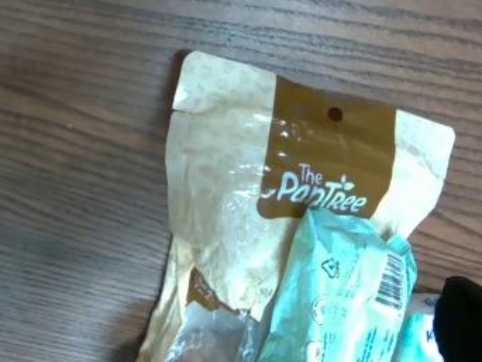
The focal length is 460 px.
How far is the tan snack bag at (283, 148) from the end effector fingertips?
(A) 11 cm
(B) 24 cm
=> A
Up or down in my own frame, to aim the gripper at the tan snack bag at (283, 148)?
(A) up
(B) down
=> B
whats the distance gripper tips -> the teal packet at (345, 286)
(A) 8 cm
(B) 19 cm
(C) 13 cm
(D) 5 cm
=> C
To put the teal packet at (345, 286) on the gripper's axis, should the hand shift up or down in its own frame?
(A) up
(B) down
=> B
